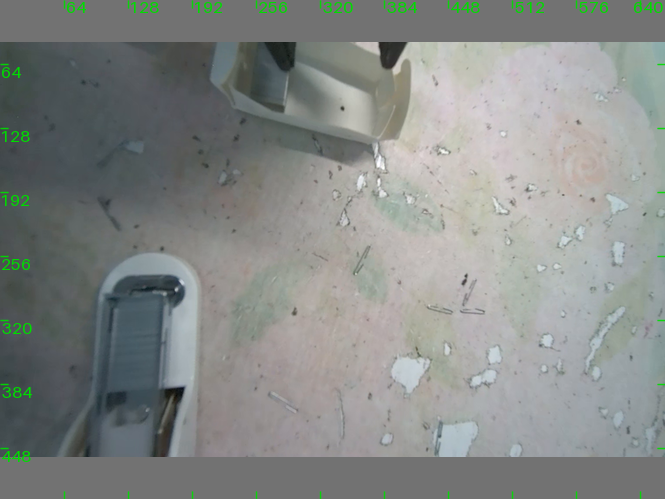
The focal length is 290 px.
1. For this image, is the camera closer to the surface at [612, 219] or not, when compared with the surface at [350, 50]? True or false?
false
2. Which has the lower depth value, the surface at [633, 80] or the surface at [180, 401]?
the surface at [180, 401]
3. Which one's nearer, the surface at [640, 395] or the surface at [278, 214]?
the surface at [278, 214]
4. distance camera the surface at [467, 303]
0.130 m
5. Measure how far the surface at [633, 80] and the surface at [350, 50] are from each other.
0.173 m
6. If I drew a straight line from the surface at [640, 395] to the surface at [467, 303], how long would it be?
0.113 m
